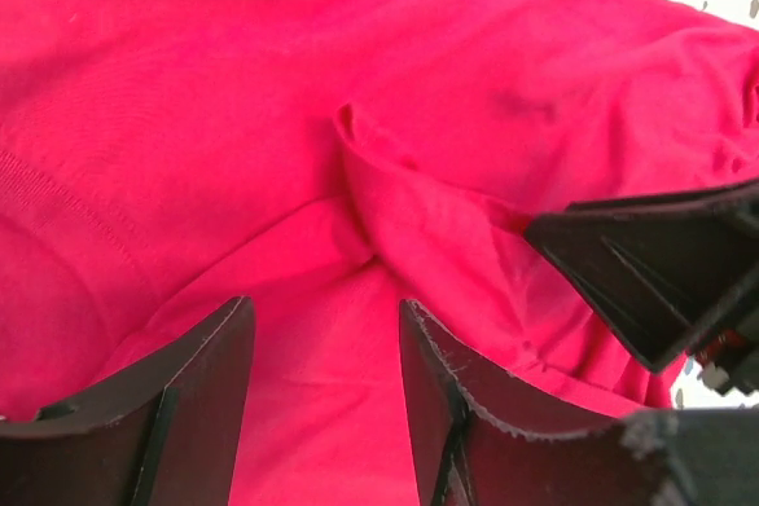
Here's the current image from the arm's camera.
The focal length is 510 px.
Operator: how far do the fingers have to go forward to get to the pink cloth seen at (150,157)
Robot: 61 mm.
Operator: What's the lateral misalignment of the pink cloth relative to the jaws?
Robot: Left by 65 mm.
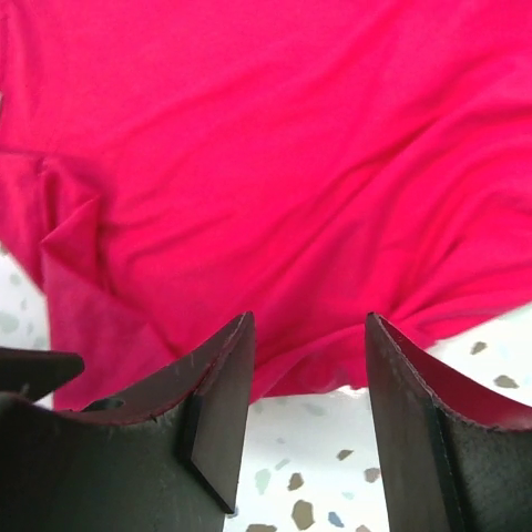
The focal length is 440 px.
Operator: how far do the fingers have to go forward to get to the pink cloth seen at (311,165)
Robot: 144 mm.
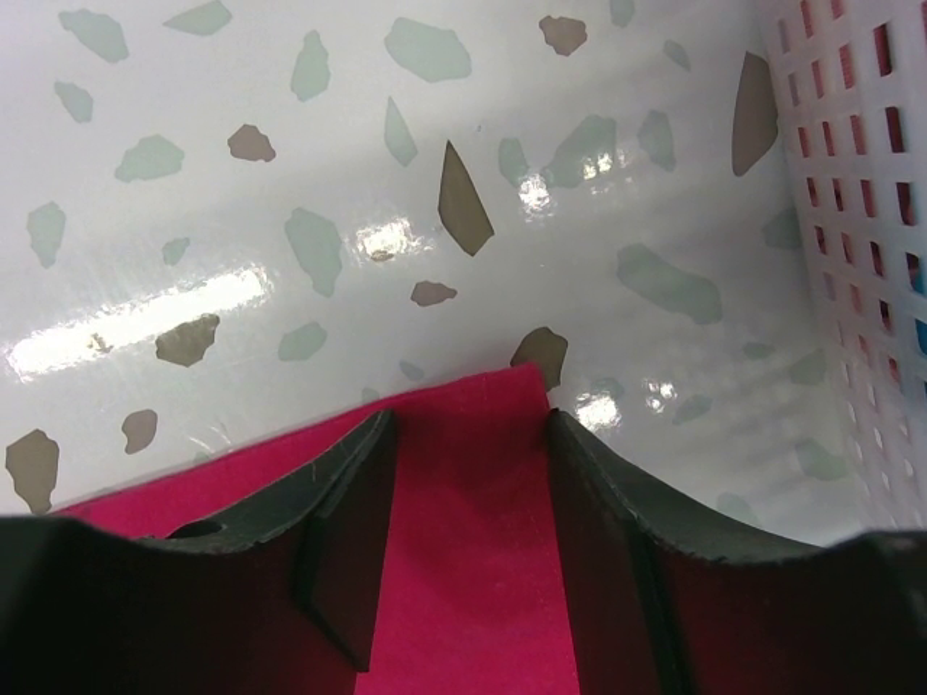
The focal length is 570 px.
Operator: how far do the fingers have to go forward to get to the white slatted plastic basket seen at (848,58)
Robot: 12 mm.
